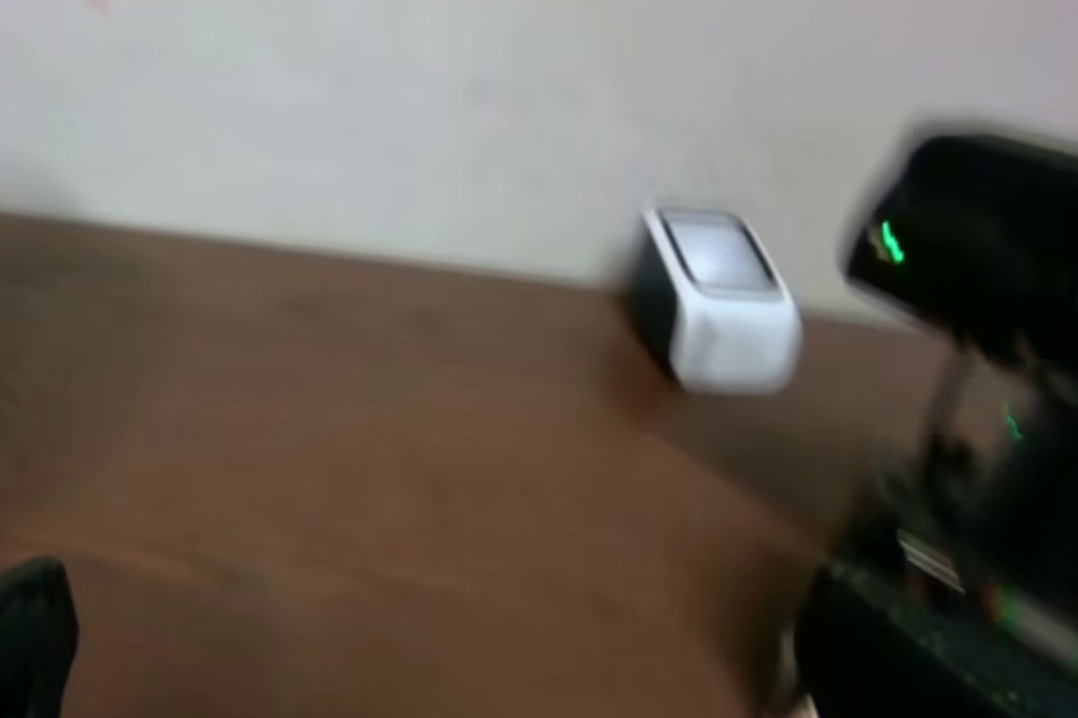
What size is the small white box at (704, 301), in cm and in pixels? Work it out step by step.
True span ≈ 11.7 cm
Endpoints: (627, 296), (794, 307)
Span in the image = √((794 - 627)² + (307 - 296)²) = 167 px
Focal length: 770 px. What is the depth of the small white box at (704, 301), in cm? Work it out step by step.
Distance = focal length · true span / span in the image = 770 · 11.7 / 167 = 53.9 cm
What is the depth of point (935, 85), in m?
0.58
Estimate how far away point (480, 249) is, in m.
0.64
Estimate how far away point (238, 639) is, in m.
0.29
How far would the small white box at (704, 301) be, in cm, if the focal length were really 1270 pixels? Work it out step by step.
Distance = focal length · true span / span in the image = 1270 · 11.7 / 167 = 89.0 cm
